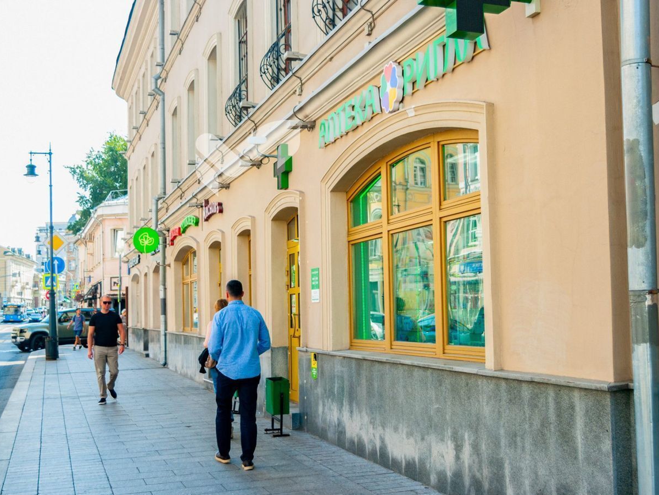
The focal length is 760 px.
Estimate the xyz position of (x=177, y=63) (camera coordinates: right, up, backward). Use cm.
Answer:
(-400, 482, -2005)

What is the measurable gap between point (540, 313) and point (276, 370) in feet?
21.9

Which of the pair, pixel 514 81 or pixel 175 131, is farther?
pixel 175 131

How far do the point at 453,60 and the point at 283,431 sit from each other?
555 centimetres

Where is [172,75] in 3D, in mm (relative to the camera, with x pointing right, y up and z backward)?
(-4322, 4715, -21004)

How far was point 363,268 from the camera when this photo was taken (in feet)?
29.6

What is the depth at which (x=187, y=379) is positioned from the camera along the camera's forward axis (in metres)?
17.6

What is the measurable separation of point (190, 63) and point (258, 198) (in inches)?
279

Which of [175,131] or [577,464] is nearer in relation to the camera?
[577,464]

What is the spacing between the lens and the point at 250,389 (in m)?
7.83

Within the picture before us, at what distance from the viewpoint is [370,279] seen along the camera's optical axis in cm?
884

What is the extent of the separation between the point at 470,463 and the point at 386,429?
1.64 metres

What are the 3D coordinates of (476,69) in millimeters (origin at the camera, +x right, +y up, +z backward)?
(1189, 1443, -6170)

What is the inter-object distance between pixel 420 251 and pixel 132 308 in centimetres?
2624

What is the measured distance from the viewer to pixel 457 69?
6.45m

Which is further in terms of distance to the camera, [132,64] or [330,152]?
[132,64]

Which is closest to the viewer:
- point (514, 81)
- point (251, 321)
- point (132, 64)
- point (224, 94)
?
point (514, 81)

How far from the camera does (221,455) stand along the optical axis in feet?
26.3

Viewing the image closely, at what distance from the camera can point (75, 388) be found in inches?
641

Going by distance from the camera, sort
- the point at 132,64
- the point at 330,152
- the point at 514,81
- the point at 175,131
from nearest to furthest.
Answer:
1. the point at 514,81
2. the point at 330,152
3. the point at 175,131
4. the point at 132,64

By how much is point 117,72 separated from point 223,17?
767 inches

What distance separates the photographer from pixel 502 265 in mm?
5872

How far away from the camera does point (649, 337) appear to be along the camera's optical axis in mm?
4291
